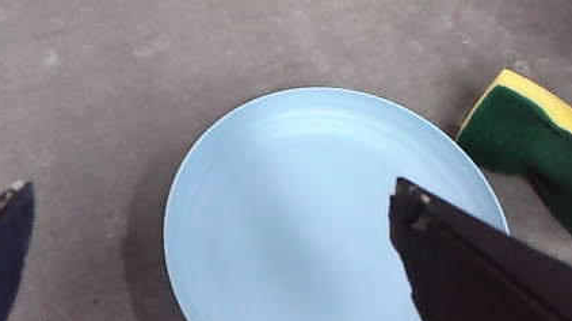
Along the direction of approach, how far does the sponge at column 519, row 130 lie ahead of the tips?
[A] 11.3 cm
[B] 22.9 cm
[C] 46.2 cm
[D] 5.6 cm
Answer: B
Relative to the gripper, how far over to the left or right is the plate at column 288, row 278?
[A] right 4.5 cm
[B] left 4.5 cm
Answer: A
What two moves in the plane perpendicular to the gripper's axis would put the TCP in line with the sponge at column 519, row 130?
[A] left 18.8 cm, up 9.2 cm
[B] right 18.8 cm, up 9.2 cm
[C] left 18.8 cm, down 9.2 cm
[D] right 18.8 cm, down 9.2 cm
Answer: D
